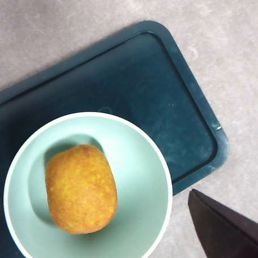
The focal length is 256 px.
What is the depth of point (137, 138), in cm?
20.2
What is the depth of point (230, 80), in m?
0.268
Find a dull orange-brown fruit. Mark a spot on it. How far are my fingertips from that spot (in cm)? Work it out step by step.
Where the fingertips would meet: pixel (97, 197), depth ≈ 12.3 cm
Dull orange-brown fruit: pixel (80, 189), depth ≈ 19.6 cm
Ahead = object depth - fingertip depth = 19.6 - 12.3 = 7.3 cm
Right of the fingertips ≈ -1.2 cm
Down from the fingertips ≈ 1.1 cm
Straight-line distance = sqrt(ahead^2 + right^2 + down^2) = sqrt(7.3^2 + (-1.2)^2 + 1.1^2) = 7.5 cm
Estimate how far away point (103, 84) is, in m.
0.250
